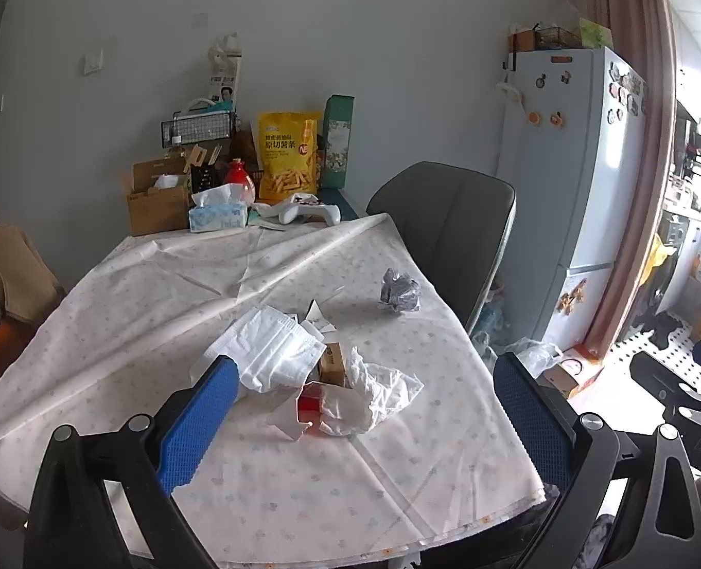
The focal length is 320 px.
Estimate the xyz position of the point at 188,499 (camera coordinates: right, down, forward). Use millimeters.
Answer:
(-140, 186, 198)

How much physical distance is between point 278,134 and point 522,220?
1.028 metres

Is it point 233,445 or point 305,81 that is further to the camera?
point 305,81

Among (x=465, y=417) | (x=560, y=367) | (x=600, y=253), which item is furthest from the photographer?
(x=560, y=367)

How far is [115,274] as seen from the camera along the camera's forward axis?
505 mm

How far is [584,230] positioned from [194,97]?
1536 millimetres

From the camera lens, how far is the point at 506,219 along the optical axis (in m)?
0.663

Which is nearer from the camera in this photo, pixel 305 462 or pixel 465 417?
pixel 305 462

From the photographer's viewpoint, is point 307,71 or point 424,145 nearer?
point 307,71

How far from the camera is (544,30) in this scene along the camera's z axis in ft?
2.506

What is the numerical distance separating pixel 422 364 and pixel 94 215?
141.1 cm

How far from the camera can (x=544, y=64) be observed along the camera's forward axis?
84.7 cm

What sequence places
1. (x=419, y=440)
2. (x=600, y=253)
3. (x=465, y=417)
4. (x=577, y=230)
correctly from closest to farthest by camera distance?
(x=419, y=440) < (x=465, y=417) < (x=577, y=230) < (x=600, y=253)

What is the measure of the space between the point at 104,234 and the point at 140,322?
3.442 ft

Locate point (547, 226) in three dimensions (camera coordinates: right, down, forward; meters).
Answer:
(0.779, -0.223, 1.062)

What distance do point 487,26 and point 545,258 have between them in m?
1.062

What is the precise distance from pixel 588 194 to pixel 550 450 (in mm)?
1153

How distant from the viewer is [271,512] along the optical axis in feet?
0.668

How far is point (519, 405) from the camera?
8.5cm

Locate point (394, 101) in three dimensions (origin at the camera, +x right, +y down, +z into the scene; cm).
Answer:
(16.8, -72.0, 109.0)

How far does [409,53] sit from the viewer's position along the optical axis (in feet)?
3.261

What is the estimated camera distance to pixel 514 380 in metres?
0.091

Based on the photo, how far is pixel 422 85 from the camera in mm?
1070
